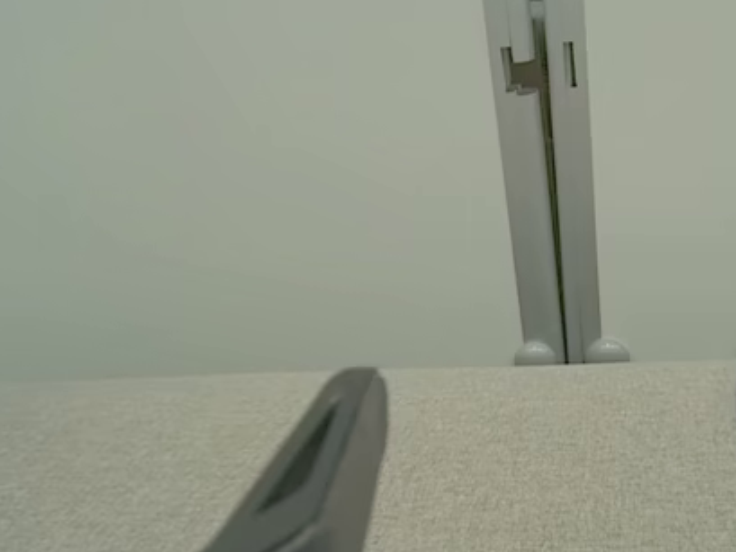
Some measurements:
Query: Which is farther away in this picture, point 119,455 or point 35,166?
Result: Point 35,166 is more distant.
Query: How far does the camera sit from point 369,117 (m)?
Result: I'd say 0.76 m.
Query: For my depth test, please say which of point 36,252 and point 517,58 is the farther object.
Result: Point 36,252 is the farther one.
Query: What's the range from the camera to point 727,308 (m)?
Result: Point 727,308 sits about 0.73 m away.
